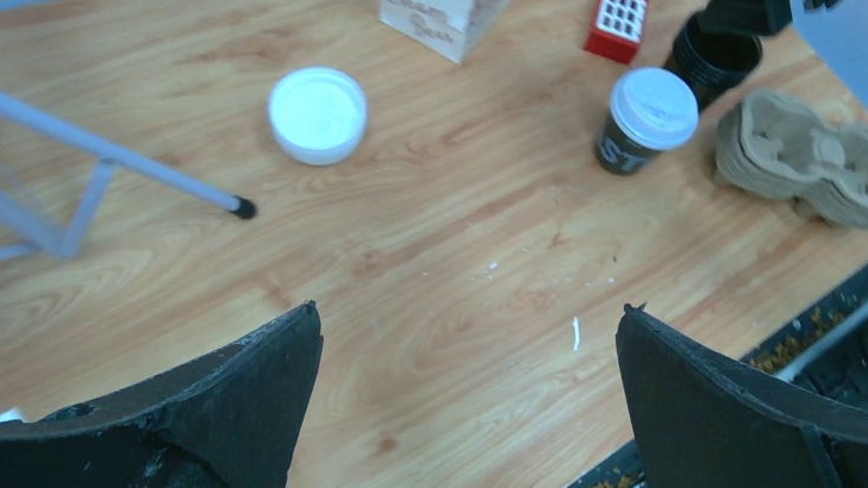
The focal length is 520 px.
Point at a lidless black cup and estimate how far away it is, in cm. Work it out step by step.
Position in the image: (714, 58)
Opposite edges: (686, 23), (737, 84)
Apparent span = √((737 − 686)² + (84 − 23)²) = 80 px
True span ≈ 8.4 cm
Distance = focal length × true span / apparent span = 520 × 8.4 / 80 = 54.6 cm
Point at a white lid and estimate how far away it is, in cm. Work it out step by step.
Position in the image: (318, 99)
Opposite edges: (269, 116), (367, 116)
Apparent span = 367 − 269 = 98 px
True span ≈ 9.2 cm
Distance = focal length × true span / apparent span = 520 × 9.2 / 98 = 48.8 cm
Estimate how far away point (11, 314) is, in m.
0.437
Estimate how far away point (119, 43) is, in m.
0.545
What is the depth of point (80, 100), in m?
0.516
